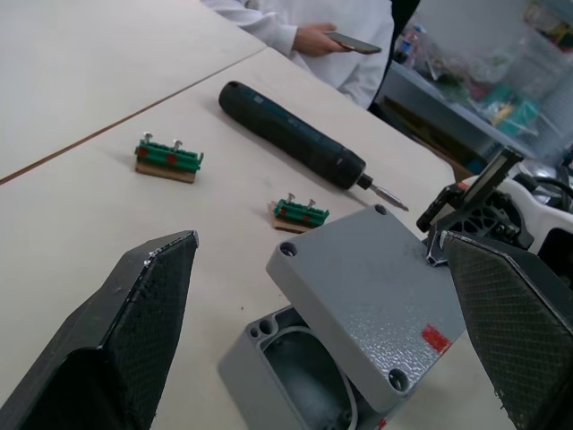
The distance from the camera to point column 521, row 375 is sixty-seven millimetres.
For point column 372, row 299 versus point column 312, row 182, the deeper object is point column 312, row 182.
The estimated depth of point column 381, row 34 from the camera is eight hundred sixty-three millimetres.
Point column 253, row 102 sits three hundred fifty-three millimetres from the camera.
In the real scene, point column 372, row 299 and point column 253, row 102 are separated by two hundred sixty-six millimetres, point to point.
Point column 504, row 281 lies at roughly seventy-four millimetres from the camera.
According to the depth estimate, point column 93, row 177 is two hundred twenty-eight millimetres from the camera.
